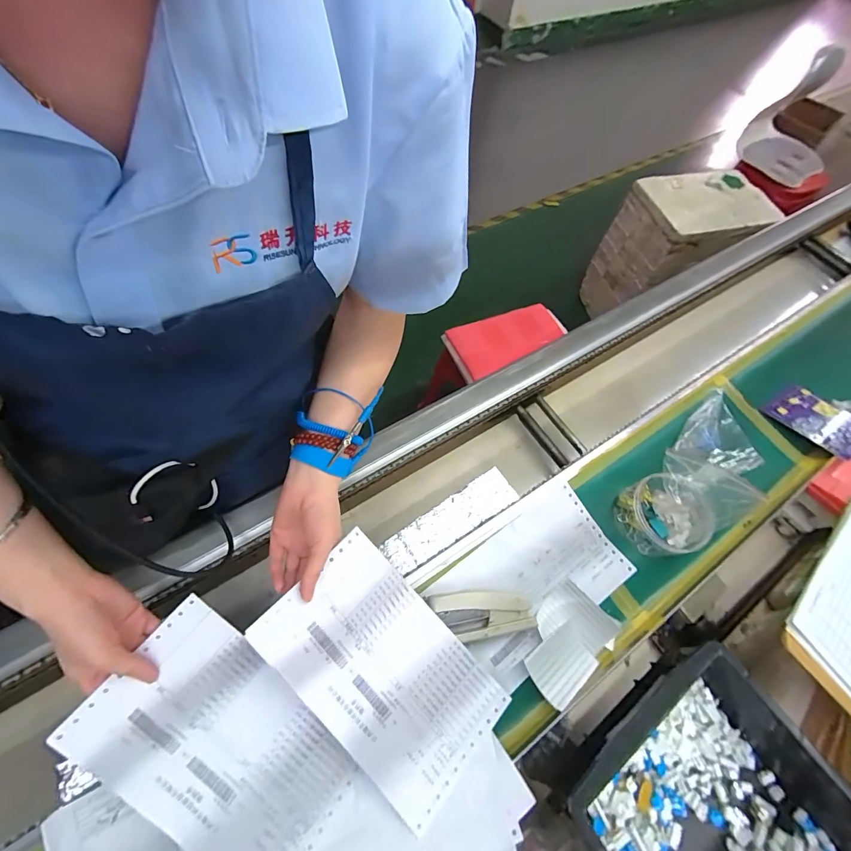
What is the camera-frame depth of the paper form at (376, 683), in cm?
38.4
